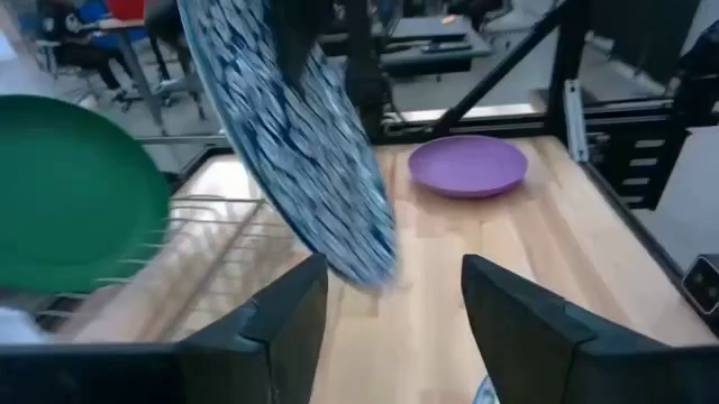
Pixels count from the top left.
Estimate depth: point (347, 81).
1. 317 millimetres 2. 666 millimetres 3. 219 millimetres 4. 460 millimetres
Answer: 2
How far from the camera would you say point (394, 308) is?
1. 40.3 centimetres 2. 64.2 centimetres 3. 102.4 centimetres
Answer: 1
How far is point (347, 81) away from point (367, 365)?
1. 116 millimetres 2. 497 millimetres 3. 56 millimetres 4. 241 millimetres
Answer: 2
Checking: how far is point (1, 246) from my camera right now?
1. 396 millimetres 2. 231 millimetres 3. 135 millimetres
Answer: 1
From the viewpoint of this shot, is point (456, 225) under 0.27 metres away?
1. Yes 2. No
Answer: 2
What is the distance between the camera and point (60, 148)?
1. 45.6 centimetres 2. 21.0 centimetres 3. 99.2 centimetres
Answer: 1
